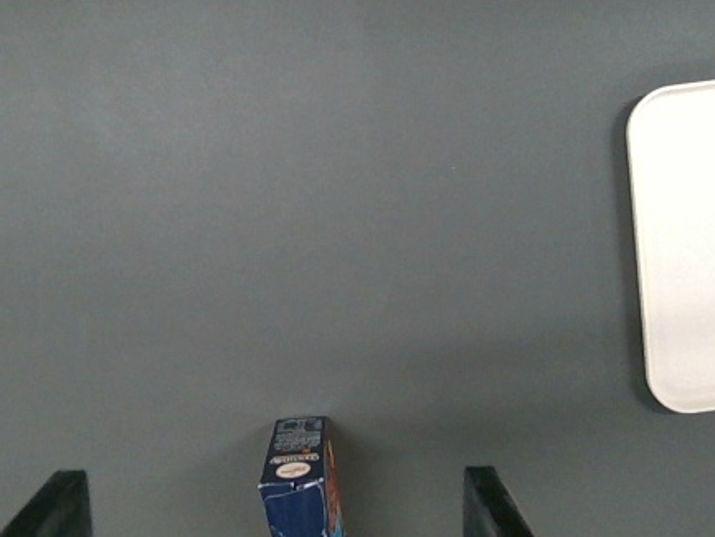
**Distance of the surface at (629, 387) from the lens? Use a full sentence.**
The distance between the lens and the surface at (629, 387) is 49.9 centimetres.

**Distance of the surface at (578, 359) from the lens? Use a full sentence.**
The distance between the lens and the surface at (578, 359) is 49.2 centimetres.

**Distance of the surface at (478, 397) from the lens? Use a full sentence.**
The distance between the lens and the surface at (478, 397) is 48.9 centimetres.

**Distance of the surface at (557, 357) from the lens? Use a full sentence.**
The distance between the lens and the surface at (557, 357) is 49.0 centimetres.

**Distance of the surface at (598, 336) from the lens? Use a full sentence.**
The distance between the lens and the surface at (598, 336) is 49.0 centimetres.

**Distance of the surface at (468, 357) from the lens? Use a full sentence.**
The distance between the lens and the surface at (468, 357) is 48.3 centimetres.

